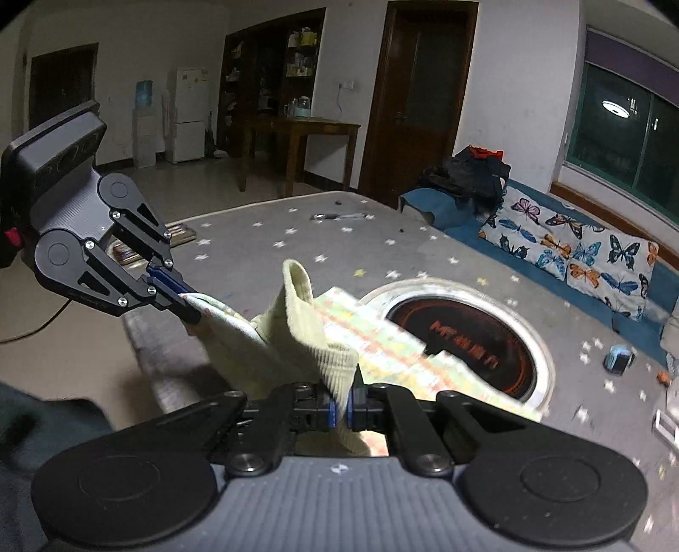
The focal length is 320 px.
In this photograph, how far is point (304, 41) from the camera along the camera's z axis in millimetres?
2714

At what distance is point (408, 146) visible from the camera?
2464mm

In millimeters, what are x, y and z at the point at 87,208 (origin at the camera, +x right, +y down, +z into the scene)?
(-200, -67, 183)

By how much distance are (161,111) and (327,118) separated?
8.852ft

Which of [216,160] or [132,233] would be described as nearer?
[132,233]

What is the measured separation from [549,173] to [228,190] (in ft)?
9.361

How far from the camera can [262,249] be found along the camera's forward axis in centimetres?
56.6

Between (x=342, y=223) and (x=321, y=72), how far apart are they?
294.7 cm

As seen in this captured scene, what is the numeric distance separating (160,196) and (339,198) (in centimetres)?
263.2

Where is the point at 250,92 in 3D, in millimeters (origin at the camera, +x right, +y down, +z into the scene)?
(-1212, -2698, 3511)

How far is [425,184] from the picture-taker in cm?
171.7

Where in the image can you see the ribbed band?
[337, 363]

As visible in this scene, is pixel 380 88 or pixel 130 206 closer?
pixel 130 206

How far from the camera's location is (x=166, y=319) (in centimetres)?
37.4

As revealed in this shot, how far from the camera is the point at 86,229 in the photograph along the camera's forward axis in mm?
180

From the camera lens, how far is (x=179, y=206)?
2494mm

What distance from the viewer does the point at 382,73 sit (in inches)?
89.54
